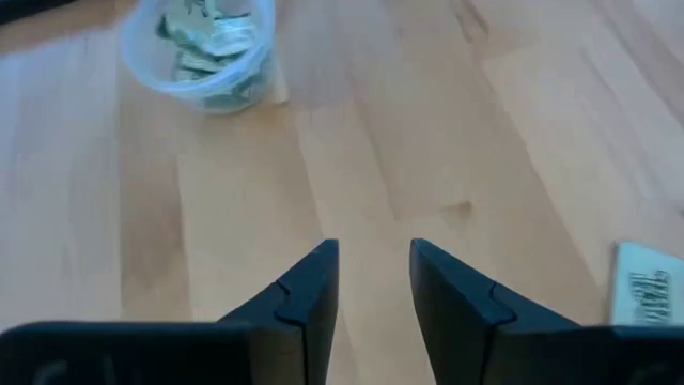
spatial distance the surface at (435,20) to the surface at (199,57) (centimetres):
17.5
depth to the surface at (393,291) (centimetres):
20.1
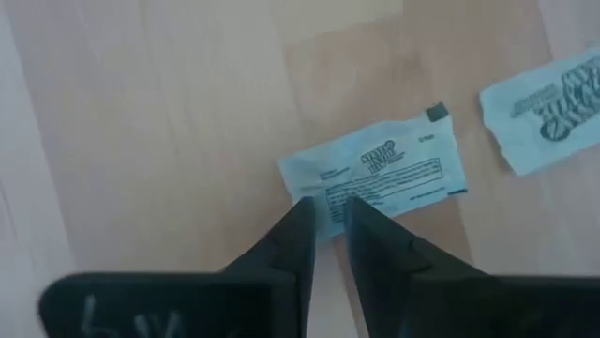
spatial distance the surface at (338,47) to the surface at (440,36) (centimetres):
3.5
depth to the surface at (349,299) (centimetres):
10.4
